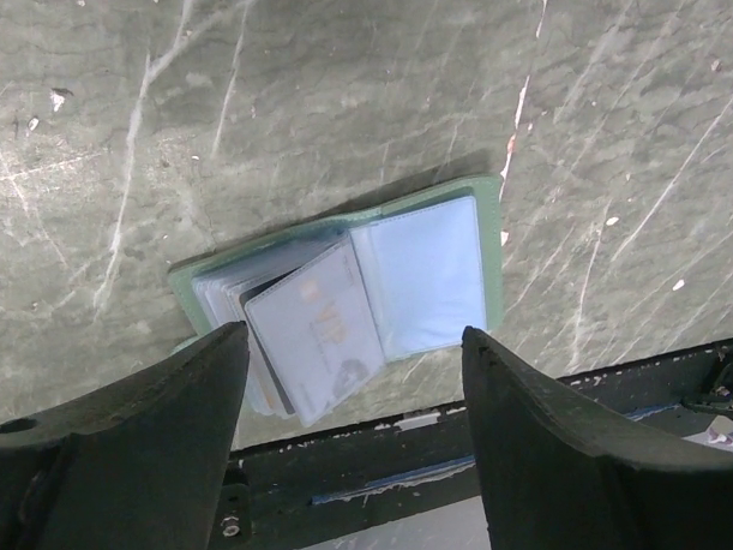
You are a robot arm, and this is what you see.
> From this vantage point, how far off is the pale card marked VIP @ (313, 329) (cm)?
It's roughly 24.6cm from the lens.
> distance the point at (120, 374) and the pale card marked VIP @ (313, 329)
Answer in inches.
Close to 3.9in.
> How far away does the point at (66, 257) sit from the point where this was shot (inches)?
Maybe 8.5in.
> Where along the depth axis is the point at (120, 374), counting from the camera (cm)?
25.7cm or so.
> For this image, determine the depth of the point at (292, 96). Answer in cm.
20.8cm from the camera.
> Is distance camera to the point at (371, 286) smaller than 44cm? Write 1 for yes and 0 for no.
1
